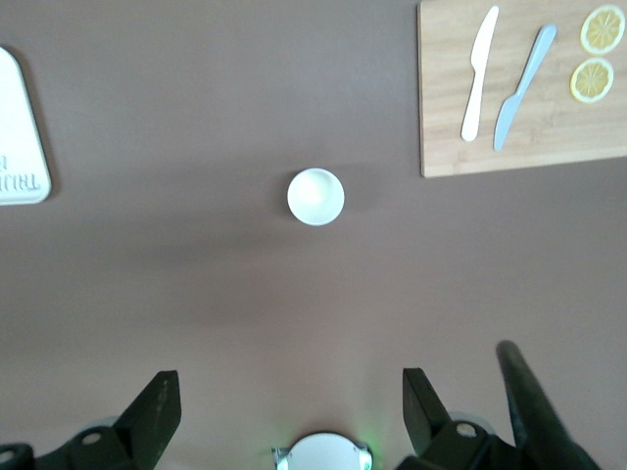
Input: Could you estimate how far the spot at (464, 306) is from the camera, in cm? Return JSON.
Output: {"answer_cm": 65.7}
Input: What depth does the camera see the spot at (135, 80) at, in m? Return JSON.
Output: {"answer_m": 0.533}
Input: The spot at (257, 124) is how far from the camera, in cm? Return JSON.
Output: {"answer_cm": 55.6}
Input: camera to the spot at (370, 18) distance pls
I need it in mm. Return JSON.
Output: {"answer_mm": 516}
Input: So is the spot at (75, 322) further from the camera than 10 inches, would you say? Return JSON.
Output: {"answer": true}
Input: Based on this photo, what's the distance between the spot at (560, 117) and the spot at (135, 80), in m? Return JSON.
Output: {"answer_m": 0.617}
